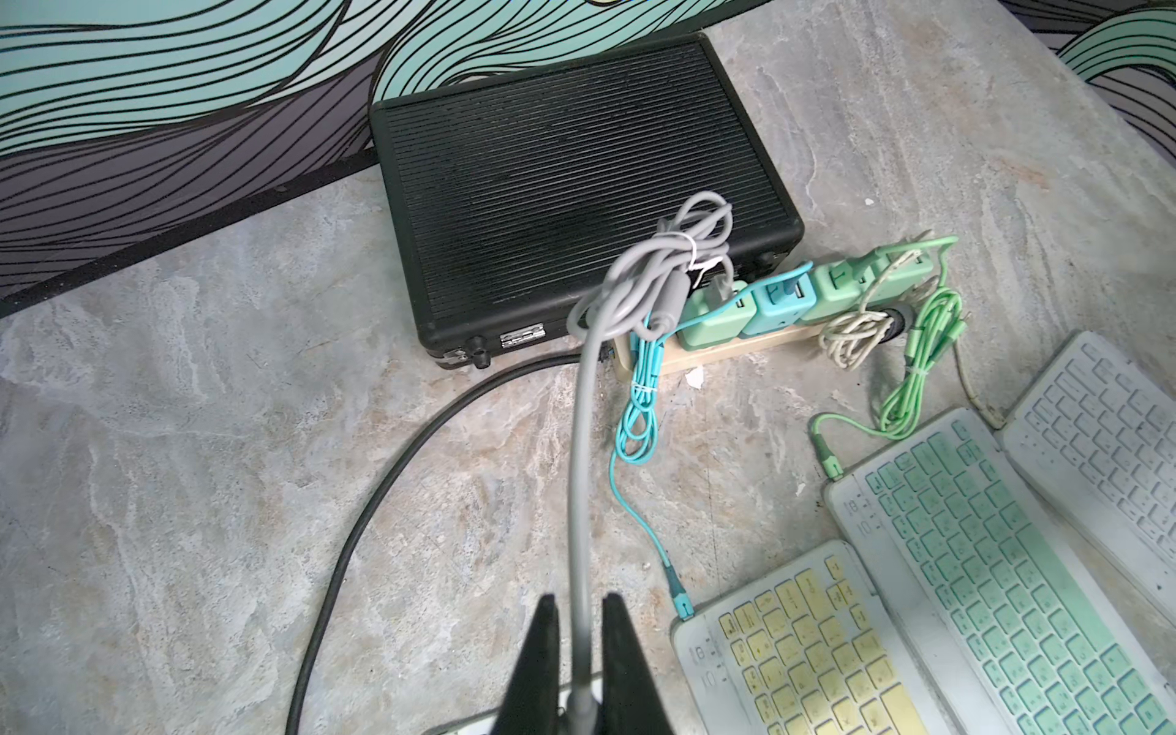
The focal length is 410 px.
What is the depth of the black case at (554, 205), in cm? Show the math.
True size ≈ 29.0 cm
Endpoints: (397, 242), (767, 156)
Size in the image = √((767 − 397)² + (242 − 156)²) = 380 px
Distance from the camera = focal length × true size ÷ size in the image = 410 × 29.0 ÷ 380 = 31.3 cm
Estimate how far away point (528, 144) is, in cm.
31.9
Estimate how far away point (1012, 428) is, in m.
0.332
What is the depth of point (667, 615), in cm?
29.1
